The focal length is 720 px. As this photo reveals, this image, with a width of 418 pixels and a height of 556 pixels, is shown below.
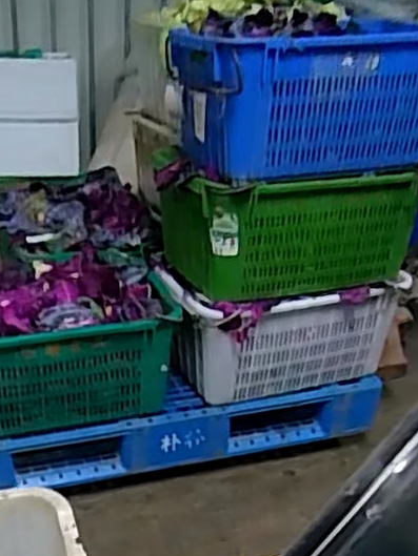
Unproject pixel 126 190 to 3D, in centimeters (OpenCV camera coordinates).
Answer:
(-26.6, -27.3, 233.3)

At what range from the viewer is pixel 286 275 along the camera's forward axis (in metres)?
1.741

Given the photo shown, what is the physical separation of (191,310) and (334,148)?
0.480 meters

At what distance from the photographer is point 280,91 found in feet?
5.217

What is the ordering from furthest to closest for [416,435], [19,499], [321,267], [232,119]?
1. [321,267]
2. [232,119]
3. [19,499]
4. [416,435]

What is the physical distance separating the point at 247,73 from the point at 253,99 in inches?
2.04

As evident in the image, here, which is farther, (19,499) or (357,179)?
(357,179)

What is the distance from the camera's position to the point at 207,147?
170.9cm

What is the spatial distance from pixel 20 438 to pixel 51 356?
0.223 metres

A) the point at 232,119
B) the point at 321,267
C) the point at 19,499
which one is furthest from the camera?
the point at 321,267

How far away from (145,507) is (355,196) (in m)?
0.906

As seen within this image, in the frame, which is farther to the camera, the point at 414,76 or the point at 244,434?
the point at 244,434

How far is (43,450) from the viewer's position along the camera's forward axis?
171.0 centimetres

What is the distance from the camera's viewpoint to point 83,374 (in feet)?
5.356

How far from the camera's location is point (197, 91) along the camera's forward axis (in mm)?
1746

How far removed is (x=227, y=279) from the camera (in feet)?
5.589

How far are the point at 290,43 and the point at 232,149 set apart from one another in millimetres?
234

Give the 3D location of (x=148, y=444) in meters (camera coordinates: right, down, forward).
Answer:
(-0.148, 0.414, 1.749)

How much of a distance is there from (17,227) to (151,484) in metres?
0.865

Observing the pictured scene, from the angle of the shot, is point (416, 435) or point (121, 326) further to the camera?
point (121, 326)

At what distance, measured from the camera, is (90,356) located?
1.609m

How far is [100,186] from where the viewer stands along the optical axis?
230.8 cm

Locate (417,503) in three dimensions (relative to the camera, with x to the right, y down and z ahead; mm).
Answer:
(85, 92, 294)
